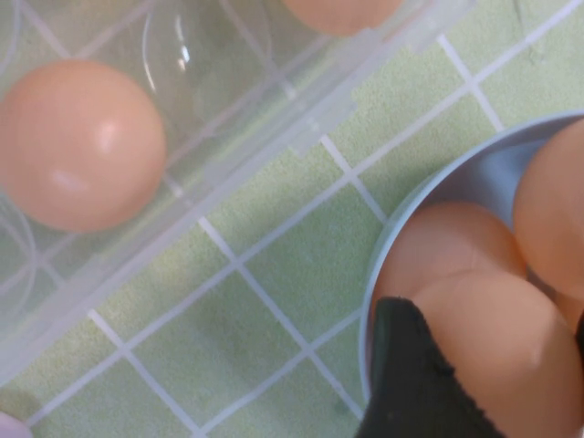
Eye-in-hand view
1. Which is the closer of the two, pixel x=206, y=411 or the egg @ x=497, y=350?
the egg @ x=497, y=350
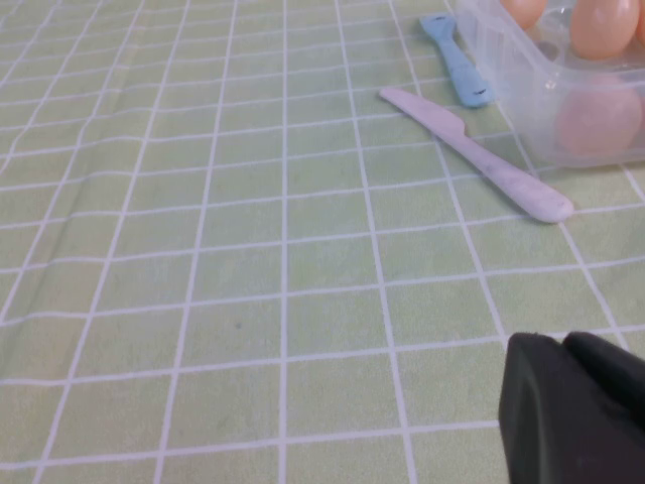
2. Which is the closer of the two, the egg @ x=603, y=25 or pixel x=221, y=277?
pixel x=221, y=277
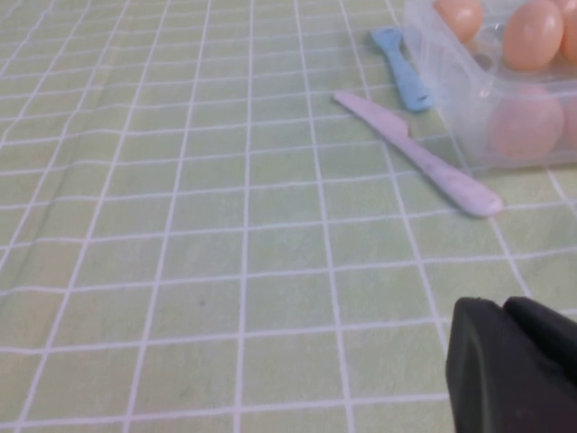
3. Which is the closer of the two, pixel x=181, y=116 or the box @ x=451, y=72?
the box @ x=451, y=72
